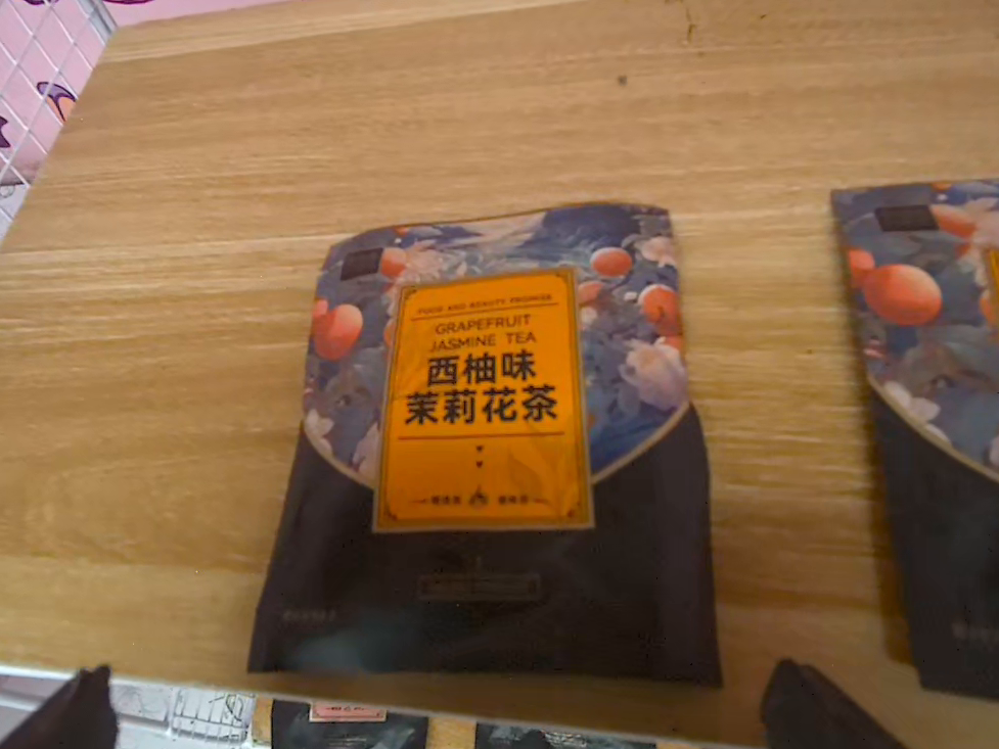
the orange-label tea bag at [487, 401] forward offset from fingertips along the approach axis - 0.048 m.
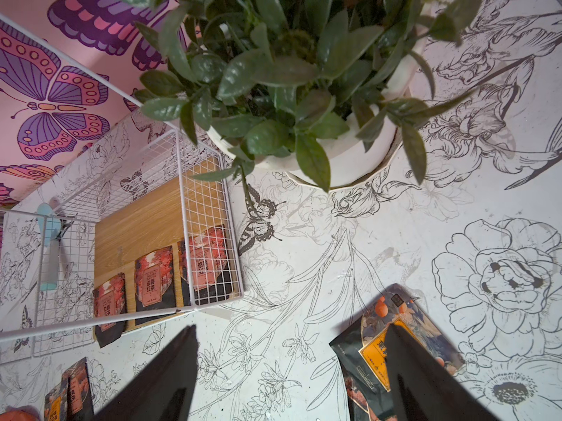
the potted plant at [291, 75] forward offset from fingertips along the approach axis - 0.044 m.
